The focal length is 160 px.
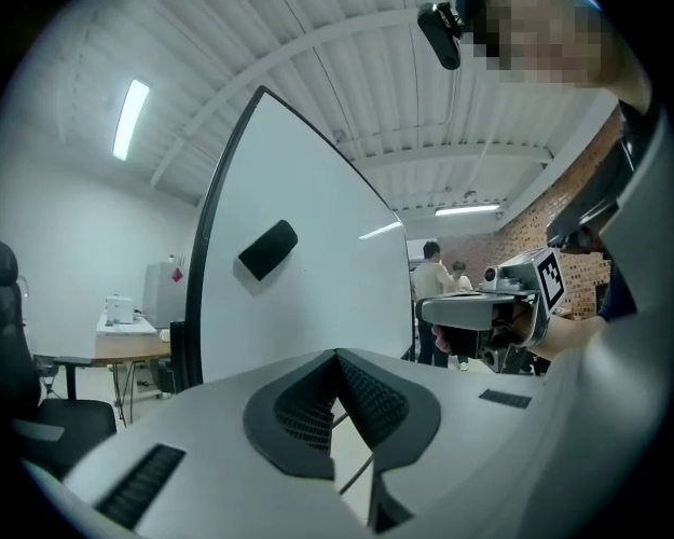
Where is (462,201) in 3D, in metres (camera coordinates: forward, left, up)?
(2.667, -2.533, 1.372)

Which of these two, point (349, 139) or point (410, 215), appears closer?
point (349, 139)

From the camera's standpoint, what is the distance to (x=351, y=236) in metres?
0.523

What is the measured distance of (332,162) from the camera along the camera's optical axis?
49.3cm

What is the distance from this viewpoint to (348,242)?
50.8cm

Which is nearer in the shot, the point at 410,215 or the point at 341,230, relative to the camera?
the point at 341,230

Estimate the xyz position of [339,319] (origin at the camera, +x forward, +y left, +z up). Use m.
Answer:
(0.423, -0.006, -0.134)

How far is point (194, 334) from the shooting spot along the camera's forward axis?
167 mm

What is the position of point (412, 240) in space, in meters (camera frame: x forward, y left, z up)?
(3.896, -1.926, 0.725)

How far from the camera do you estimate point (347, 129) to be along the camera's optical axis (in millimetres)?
1459

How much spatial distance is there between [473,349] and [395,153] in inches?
90.68

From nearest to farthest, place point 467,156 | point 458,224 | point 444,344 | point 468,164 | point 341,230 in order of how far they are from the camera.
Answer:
point 444,344, point 341,230, point 467,156, point 468,164, point 458,224

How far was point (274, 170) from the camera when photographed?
0.986 ft

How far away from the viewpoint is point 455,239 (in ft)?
11.644

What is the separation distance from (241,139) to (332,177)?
0.302m

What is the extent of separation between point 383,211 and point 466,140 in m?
1.946

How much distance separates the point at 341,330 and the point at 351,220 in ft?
1.163

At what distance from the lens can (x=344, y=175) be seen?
548 millimetres

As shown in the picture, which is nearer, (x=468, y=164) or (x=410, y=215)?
(x=468, y=164)

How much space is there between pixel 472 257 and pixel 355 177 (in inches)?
168.66

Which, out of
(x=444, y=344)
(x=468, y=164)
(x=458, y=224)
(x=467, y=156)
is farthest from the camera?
(x=458, y=224)

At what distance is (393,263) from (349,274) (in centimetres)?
45.6

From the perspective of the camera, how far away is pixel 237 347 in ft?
0.699
